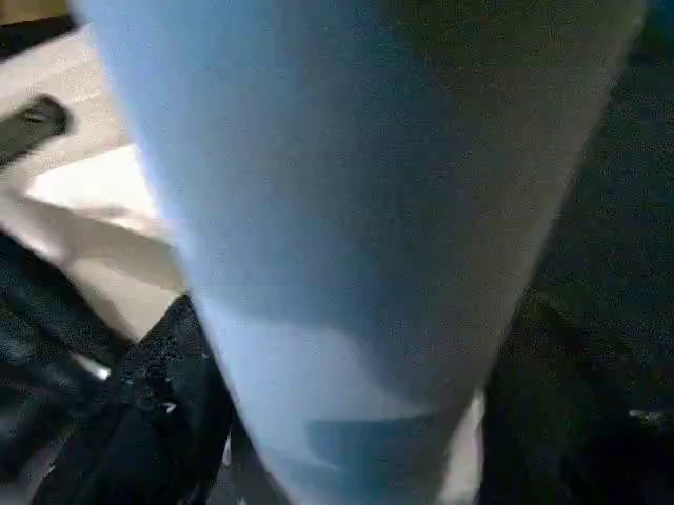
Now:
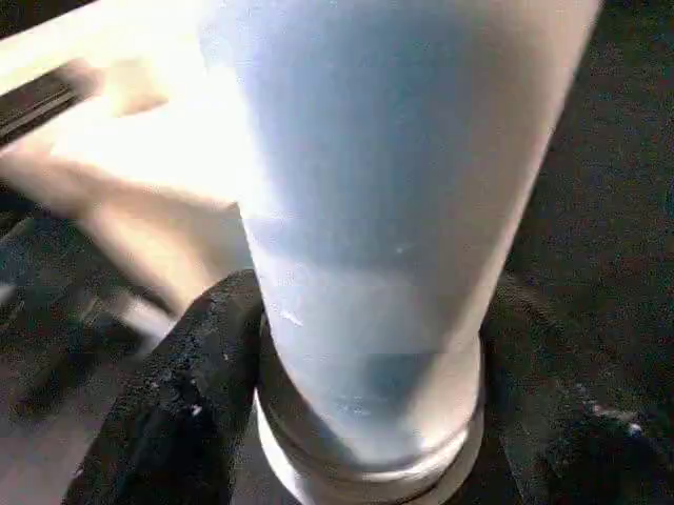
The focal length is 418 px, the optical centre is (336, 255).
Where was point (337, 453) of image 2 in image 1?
out of view
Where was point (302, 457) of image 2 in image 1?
out of view
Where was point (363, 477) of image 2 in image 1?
out of view
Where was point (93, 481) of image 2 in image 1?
on the gripper
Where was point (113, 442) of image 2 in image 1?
on the gripper
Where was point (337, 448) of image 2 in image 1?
out of view
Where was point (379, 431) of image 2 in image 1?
out of view
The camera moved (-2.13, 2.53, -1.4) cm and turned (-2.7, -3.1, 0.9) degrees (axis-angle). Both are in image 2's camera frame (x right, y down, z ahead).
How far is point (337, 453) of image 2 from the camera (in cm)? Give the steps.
In image 1: out of view, so can't triangulate
Depth by eye ≈ 8.3 cm
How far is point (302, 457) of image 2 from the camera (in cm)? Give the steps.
In image 1: out of view, so can't triangulate
Depth by eye ≈ 8.6 cm
